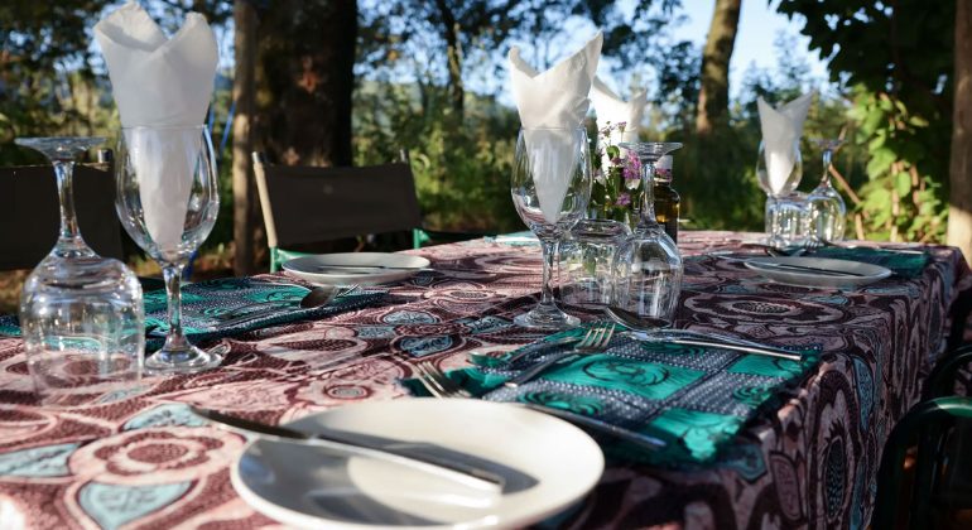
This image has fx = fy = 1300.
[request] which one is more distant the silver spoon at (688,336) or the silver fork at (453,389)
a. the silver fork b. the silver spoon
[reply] b
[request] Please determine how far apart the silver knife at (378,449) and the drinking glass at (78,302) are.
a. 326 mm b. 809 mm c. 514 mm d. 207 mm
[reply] a
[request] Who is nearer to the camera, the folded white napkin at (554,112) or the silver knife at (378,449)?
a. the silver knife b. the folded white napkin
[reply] a
